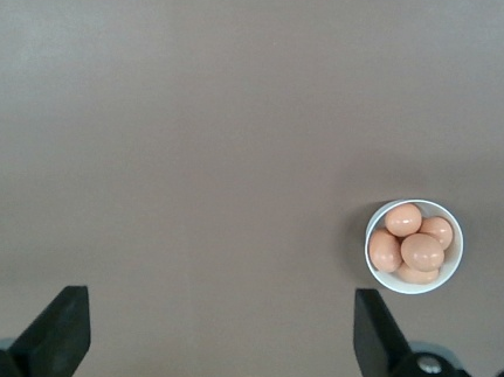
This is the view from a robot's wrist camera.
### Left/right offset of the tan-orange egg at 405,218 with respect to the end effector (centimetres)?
Right by 19.2 cm.

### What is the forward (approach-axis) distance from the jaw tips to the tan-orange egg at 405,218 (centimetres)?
Around 36.4 cm.

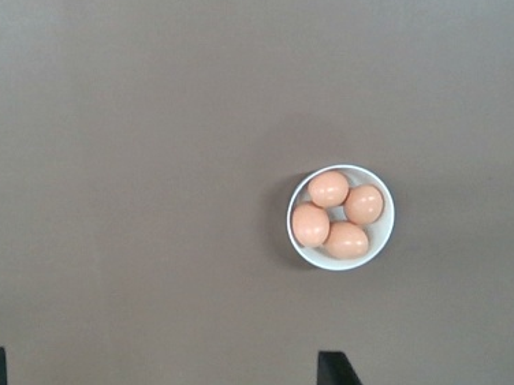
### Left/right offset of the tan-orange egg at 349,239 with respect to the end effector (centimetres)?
Right by 17.3 cm.

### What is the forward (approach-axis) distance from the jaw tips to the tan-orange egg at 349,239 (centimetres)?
Around 39.9 cm.

